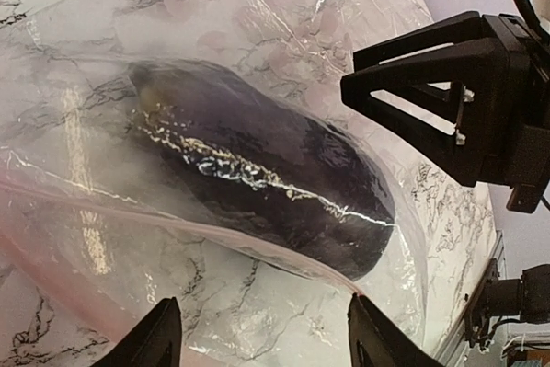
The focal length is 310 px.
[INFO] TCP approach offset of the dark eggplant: 5 centimeters
